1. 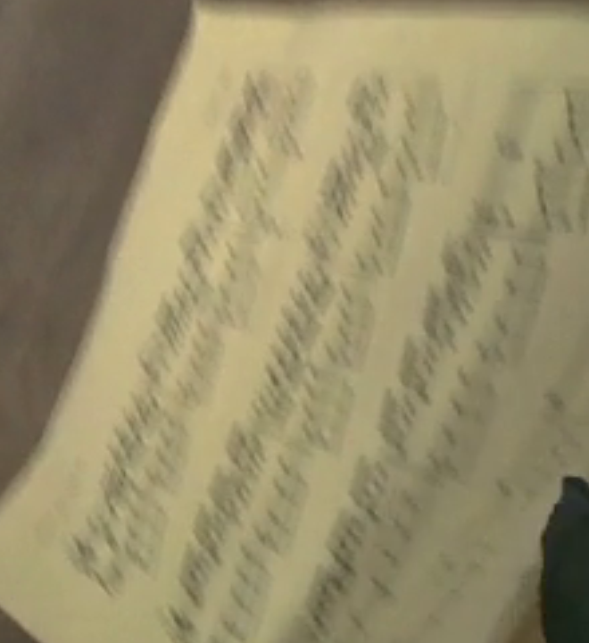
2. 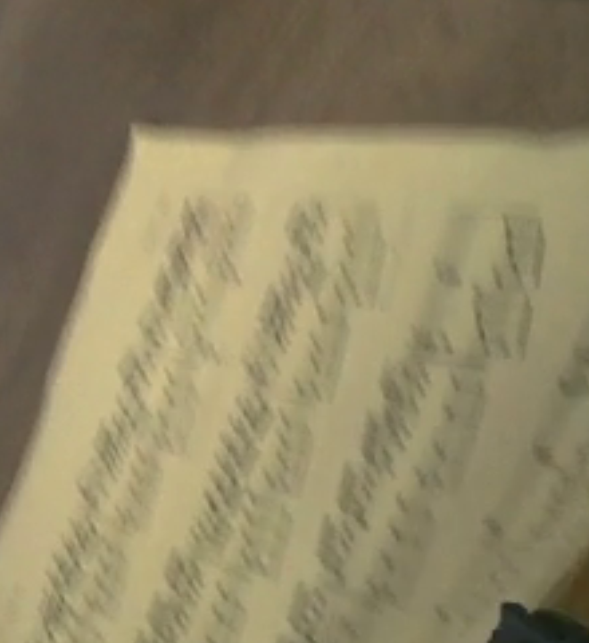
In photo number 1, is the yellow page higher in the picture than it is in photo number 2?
yes
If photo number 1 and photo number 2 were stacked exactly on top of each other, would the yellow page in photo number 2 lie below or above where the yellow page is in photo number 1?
below
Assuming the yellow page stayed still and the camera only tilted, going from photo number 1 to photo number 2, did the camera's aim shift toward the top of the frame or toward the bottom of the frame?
toward the top of the frame
